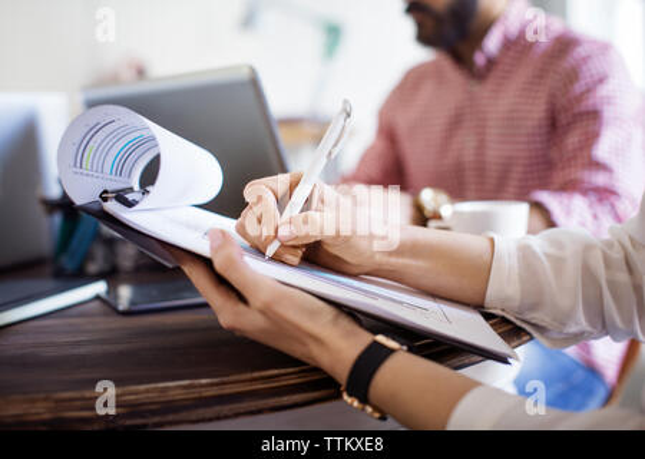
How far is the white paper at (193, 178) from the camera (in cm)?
36.9
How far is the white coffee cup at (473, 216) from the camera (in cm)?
53.4
